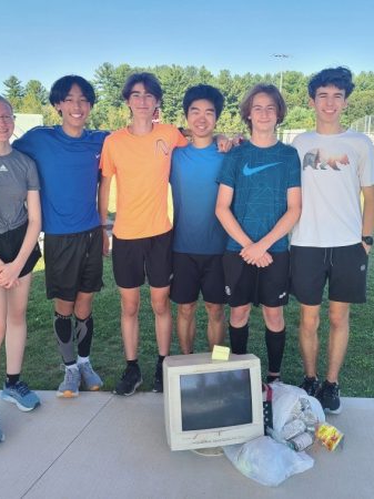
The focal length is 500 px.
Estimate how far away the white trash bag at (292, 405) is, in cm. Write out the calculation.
Endpoints: (272, 413), (324, 413)
Physical span ≈ 30.0 cm
Span in the image = 324 - 272 = 52 px
Depth = focal length × physical span / span in the image = 500 × 30.0 / 52 = 288.5 cm
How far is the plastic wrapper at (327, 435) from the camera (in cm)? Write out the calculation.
Endpoints: (316, 425), (340, 445)
Physical span ≈ 16.7 cm
Span in the image = √((340 - 316)² + (445 - 425)²) = 31 px
Depth = focal length × physical span / span in the image = 500 × 16.7 / 31 = 269.4 cm
